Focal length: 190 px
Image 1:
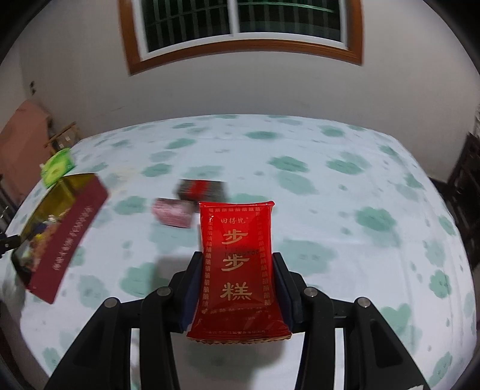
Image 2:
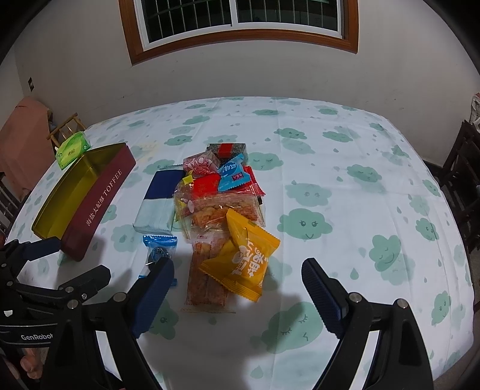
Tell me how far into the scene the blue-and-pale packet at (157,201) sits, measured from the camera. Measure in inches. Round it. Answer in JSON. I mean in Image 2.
{"value_in": 9}
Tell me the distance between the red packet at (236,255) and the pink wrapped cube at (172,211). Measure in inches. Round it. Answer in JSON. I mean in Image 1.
{"value_in": 5}
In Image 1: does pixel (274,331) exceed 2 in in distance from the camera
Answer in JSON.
{"value": true}
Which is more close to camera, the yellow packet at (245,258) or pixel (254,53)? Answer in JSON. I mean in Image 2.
{"value": "yellow packet at (245,258)"}
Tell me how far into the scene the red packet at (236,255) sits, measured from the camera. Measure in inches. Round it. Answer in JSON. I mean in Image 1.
{"value_in": 4}
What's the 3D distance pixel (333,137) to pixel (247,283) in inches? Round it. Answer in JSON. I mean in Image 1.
{"value_in": 16}
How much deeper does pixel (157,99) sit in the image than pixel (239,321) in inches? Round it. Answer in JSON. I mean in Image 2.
{"value_in": 38}
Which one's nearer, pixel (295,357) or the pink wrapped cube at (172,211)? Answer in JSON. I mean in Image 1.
{"value": "pixel (295,357)"}
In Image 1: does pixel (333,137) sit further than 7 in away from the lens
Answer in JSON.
{"value": true}
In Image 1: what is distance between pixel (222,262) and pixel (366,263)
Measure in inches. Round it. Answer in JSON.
{"value_in": 7}
